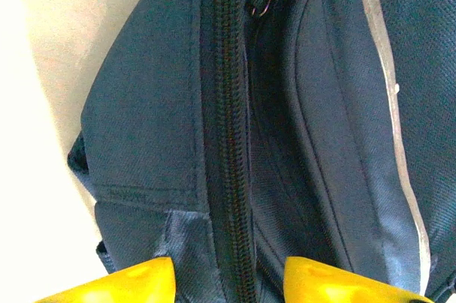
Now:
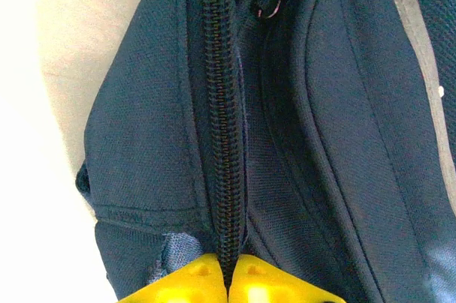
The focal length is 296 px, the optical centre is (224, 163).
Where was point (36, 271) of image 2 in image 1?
[25, 250]
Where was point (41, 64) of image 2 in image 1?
[33, 48]
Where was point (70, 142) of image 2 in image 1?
[61, 124]
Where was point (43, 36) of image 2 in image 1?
[35, 20]
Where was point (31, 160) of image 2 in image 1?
[21, 142]
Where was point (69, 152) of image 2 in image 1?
[59, 134]
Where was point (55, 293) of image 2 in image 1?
[43, 271]
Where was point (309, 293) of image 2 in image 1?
on the gripper
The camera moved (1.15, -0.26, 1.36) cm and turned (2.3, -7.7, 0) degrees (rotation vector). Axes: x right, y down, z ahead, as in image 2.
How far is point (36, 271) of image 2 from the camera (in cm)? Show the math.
Same point in image 1: (25, 250)
Lens distortion: small
Without the rotation = (25, 250) rotated by (-2.3, 7.7, 0) degrees = (76, 256)
Shift in x = 76 - 36 = 40 px
Pixels from centre = 76 - 224 = -148 px
Depth = (focal length * move right - pixels from centre * move ahead) / shift = (296 * 1.15 - (-148) * 1.36) / 40 = (340.4 - (-201.28)) / 40 = 541.68 / 40 = 13.5 cm
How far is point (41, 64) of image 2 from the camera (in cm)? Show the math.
Same point in image 1: (33, 48)
Lens distortion: small
Without the rotation = (33, 48) rotated by (-2.3, 7.7, 0) degrees = (87, 69)
Shift in x = 87 - 41 = 46 px
Pixels from centre = 87 - 224 = -137 px
Depth = (focal length * move right - pixels from centre * move ahead) / shift = (296 * 1.15 - (-137) * 1.36) / 46 = (340.4 - (-186.32)) / 46 = 526.72 / 46 = 11.5 cm
